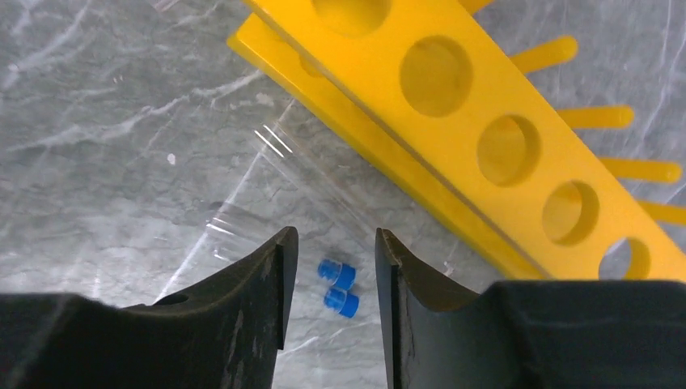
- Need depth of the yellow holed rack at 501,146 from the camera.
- 4.3 in
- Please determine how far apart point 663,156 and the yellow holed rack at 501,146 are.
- 7.9 in
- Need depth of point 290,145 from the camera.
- 7.2 in
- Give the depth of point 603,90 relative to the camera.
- 8.4 in
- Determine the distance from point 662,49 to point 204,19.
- 10.6 in
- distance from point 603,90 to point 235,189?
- 8.9 in
